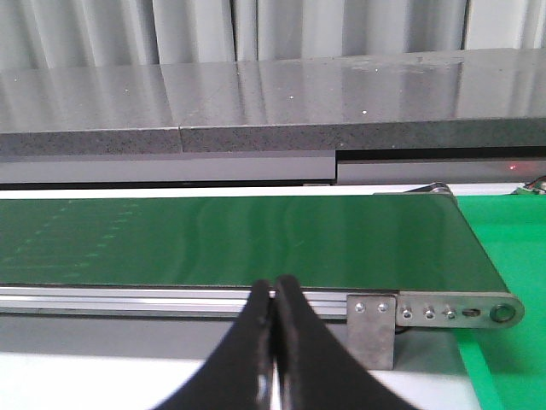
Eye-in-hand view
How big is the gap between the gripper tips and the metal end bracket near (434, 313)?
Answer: ~21 cm.
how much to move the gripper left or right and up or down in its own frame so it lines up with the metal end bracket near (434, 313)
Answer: Right: 11 cm, down: 11 cm.
